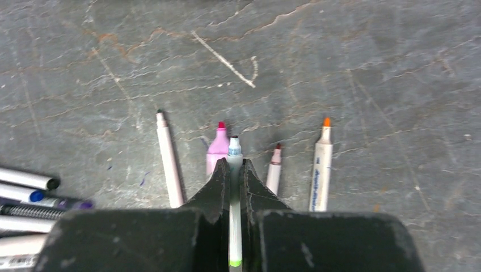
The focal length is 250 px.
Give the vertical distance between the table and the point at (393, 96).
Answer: roughly 0 inches
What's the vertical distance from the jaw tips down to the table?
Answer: roughly 2 inches
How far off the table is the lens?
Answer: roughly 8 inches
